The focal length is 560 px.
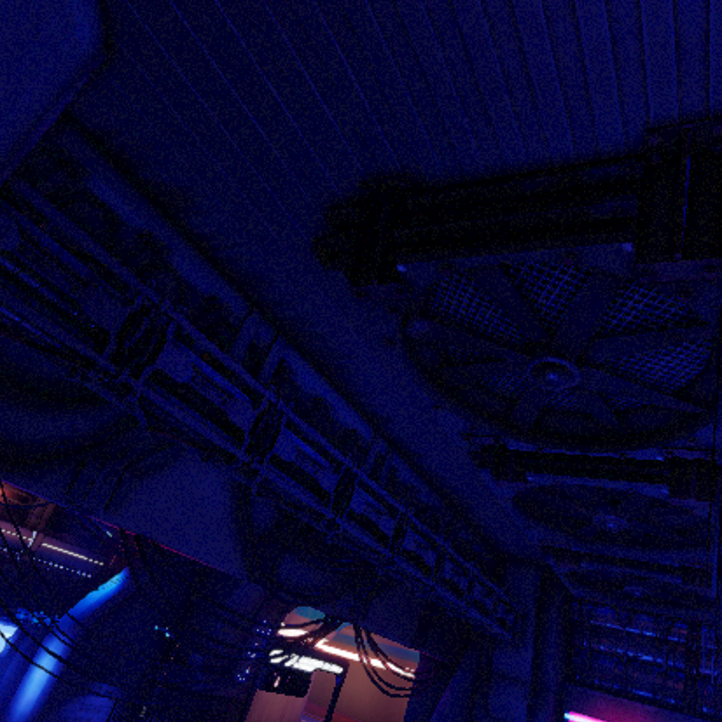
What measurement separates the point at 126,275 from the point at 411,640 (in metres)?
18.3

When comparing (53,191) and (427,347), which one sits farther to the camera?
(53,191)

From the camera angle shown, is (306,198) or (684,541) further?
(684,541)

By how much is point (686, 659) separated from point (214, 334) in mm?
20985

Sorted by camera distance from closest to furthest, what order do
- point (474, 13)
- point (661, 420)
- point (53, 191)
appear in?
point (474, 13) → point (661, 420) → point (53, 191)

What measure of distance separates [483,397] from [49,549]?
34.5 m

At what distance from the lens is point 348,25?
238 inches

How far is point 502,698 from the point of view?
20.0 m

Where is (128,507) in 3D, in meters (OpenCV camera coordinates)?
(-4.55, 3.01, 11.63)

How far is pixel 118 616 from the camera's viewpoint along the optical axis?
3099 centimetres

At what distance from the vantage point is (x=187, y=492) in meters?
12.8

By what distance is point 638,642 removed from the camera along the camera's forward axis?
20.2 metres

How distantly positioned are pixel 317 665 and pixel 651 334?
737 inches

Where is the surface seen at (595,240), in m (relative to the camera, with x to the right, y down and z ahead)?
(2.36, -1.18, 5.50)

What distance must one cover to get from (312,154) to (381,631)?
656 inches

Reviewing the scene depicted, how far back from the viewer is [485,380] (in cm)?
952

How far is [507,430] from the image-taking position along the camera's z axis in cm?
976

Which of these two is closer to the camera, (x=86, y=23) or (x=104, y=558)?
(x=86, y=23)

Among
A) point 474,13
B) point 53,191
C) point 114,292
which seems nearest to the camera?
point 474,13

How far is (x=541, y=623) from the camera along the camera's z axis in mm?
20499

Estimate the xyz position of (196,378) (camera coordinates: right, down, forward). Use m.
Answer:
(-2.26, 0.31, 8.39)

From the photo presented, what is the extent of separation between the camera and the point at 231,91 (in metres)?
7.29

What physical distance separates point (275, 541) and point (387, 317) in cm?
919
